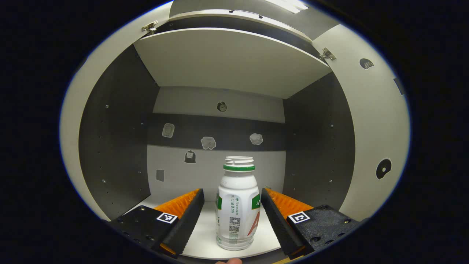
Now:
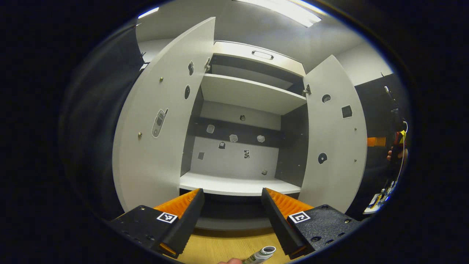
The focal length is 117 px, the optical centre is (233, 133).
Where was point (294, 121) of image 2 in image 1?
[311, 105]
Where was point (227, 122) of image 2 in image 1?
[195, 116]
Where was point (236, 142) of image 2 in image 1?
[213, 149]
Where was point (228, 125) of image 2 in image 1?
[198, 121]
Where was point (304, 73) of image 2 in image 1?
[309, 38]
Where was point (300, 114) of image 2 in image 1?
[321, 94]
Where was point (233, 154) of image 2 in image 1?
[212, 170]
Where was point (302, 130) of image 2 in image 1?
[331, 119]
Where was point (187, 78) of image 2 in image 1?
out of view
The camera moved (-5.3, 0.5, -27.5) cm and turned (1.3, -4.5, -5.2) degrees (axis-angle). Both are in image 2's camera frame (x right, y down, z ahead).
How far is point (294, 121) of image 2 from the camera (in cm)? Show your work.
Match in image 1: (311, 105)
Lens distortion: too large to triangulate
Depth ~ 54.9 cm
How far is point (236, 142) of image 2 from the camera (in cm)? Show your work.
Match in image 1: (213, 149)
Lens distortion: small
With the camera's turn undone = (213, 149) rotated by (-1.3, 4.5, 5.2) degrees = (221, 150)
Disparity in x = 221 - 236 = -15 px
Pixels from centre = 221 - 233 = -12 px
Depth = (focal length * move right - pixels from centre * move ahead) / disparity = (117 * (-5.3) - (-12) * (-27.5)) / (-15) = (-620.1 - 330) / (-15) = -950.1 / (-15) = 63.3 cm
